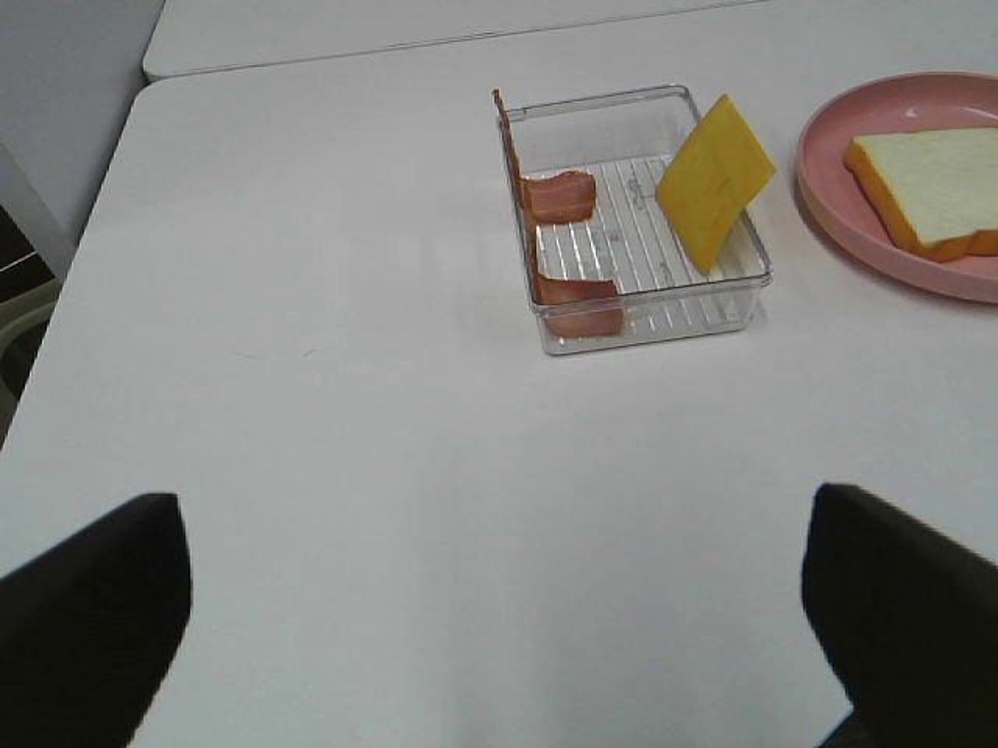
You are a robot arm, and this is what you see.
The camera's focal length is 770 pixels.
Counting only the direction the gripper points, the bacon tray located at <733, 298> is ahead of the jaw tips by 31.0 centimeters.
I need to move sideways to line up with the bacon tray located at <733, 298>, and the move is 13.8 centimeters right.
